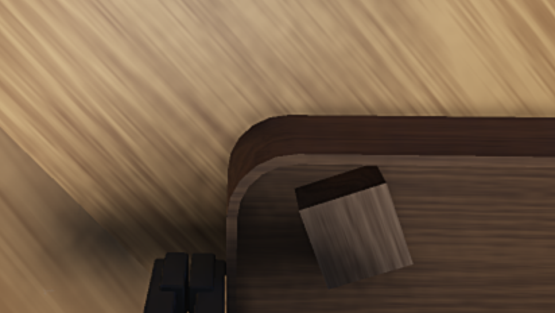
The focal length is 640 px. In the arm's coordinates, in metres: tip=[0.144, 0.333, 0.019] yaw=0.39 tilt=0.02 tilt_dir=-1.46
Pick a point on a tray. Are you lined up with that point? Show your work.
Tray: at (481, 251)
Spot straight below the gripper: (194, 248)
Error right in the image ≈ 0.085 m
Error up in the image ≈ 0.003 m
Image right, in the arm's axes = (cos(yaw), sin(yaw)) = (cos(0.39), sin(0.39)) = (0.925, 0.380)
Image up, in the arm's axes = (-sin(yaw), cos(yaw)) = (-0.380, 0.925)
Move = error right × image right + error up × image up = 0.085 × (0.925, 0.380) + 0.003 × (-0.380, 0.925) = (0.077, 0.035) m
Goal = tip + move = (0.144, 0.333) + (0.077, 0.035) = (0.221, 0.368) m
Length of the move = √(0.077² + 0.035²) = 0.085 m
Lined up (within 0.02 m)? 0.085 ≥ 0.02, so no
